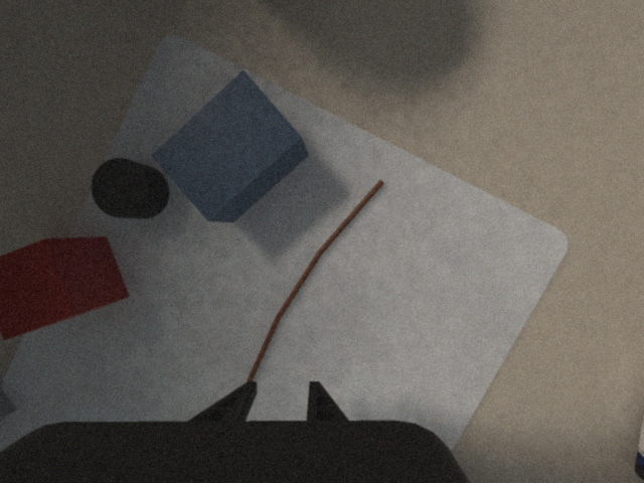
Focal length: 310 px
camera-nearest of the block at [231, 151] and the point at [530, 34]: the block at [231, 151]
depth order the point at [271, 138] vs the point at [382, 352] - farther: the point at [382, 352]
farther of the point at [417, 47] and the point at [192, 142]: the point at [417, 47]
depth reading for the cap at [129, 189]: 167 millimeters
